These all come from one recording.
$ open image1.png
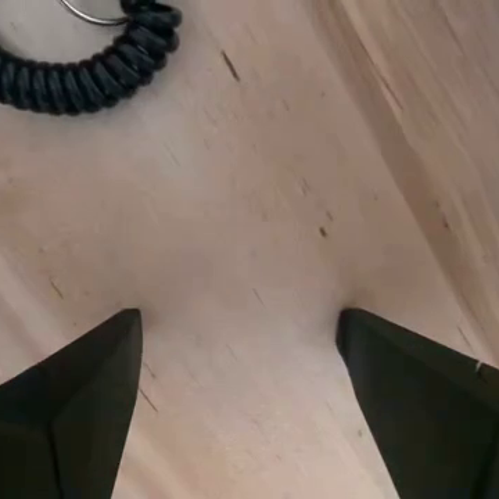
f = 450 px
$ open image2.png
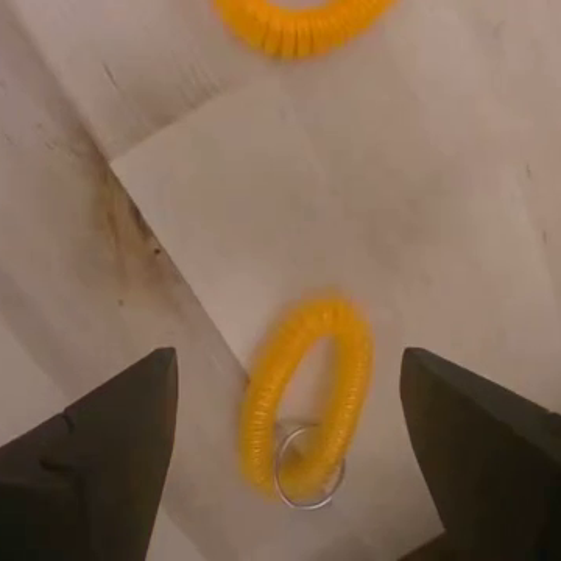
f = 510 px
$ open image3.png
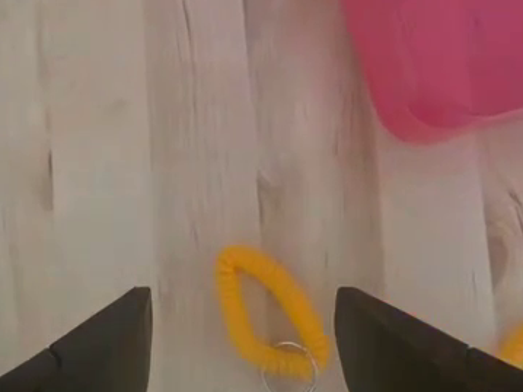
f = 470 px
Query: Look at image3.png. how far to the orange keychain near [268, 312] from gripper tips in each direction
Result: 1.8 cm to the right, 4.9 cm down, 8.0 cm forward.
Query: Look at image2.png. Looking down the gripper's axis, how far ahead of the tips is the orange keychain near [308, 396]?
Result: 3.4 cm.
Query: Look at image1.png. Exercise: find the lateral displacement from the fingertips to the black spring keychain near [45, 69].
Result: 4.3 cm to the left.
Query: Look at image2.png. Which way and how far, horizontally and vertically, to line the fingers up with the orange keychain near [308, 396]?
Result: 0.8 cm to the right, 2.9 cm down.
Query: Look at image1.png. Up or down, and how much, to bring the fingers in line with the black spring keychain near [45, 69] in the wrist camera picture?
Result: 5.9 cm up.
